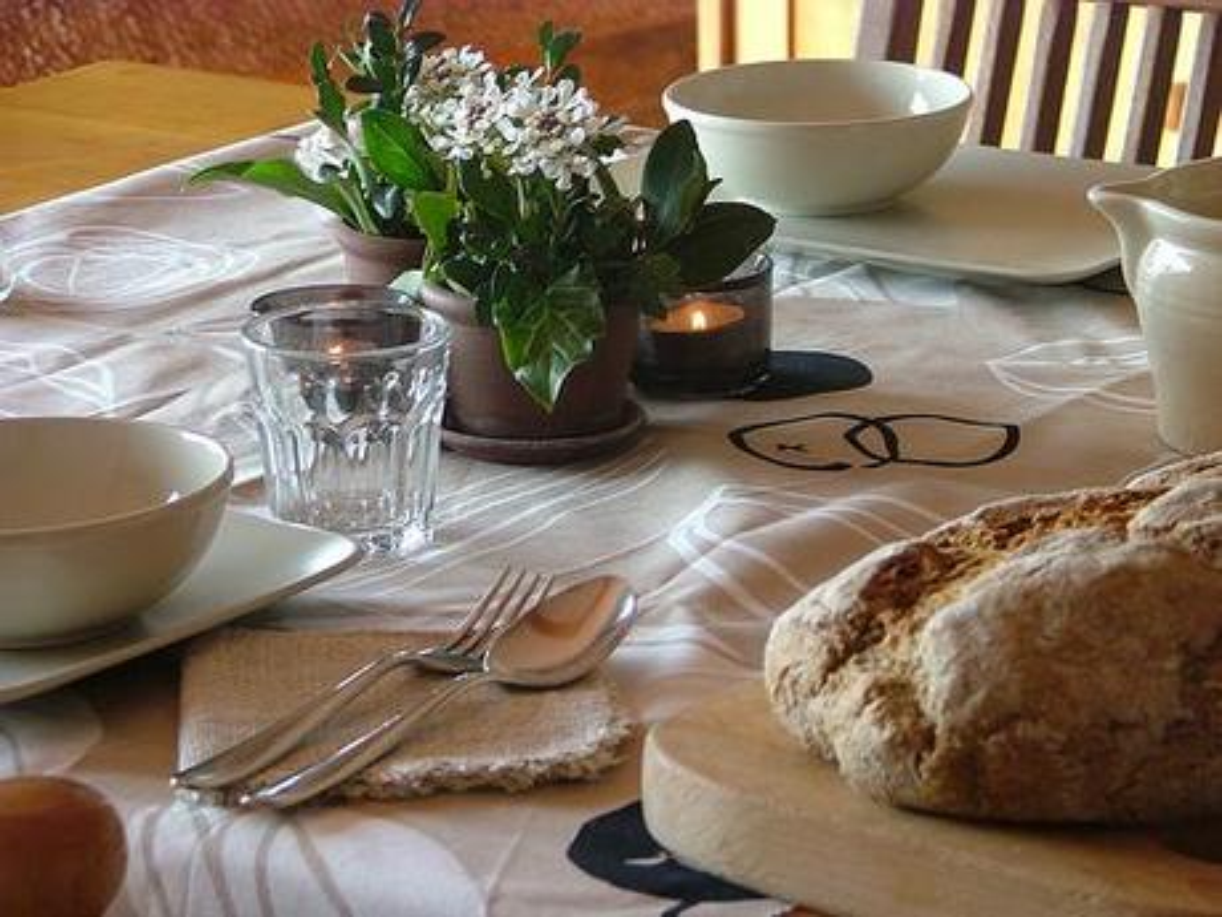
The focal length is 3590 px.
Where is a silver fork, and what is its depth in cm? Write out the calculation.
Location: (365, 676)
Edge pixels: (174, 785), (551, 580)
Span in pixels = √((551 - 174)² + (785 - 580)²) = 429 px
Physical span ≈ 16.1 cm
Distance from the camera = focal length × physical span / span in pixels = 3590 × 16.1 / 429 = 134.7 cm
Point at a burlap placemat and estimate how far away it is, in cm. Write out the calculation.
Location: (434, 750)
Edge pixels: (184, 687), (625, 750)
Span in pixels = √((625 - 184)² + (750 - 687)²) = 445 px
Physical span ≈ 16.3 cm
Distance from the camera = focal length × physical span / span in pixels = 3590 × 16.3 / 445 = 131.5 cm
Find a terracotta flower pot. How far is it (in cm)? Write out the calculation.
Location: (508, 400)
Edge pixels: (450, 368), (625, 394)
Span in pixels = √((625 - 450)² + (394 - 368)²) = 177 px
Physical span ≈ 7.9 cm
Distance from the camera = focal length × physical span / span in pixels = 3590 × 7.9 / 177 = 160.2 cm
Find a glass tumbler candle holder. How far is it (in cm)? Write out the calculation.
Location: (349, 410)
Edge pixels: (325, 288), (378, 551)
Span in pixels = √((378 - 325)² + (551 - 288)²) = 268 px
Physical span ≈ 11.4 cm
Distance from the camera = focal length × physical span / span in pixels = 3590 × 11.4 / 268 = 152.7 cm
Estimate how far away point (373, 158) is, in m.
1.619
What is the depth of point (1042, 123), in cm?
233.6
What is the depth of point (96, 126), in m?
2.299
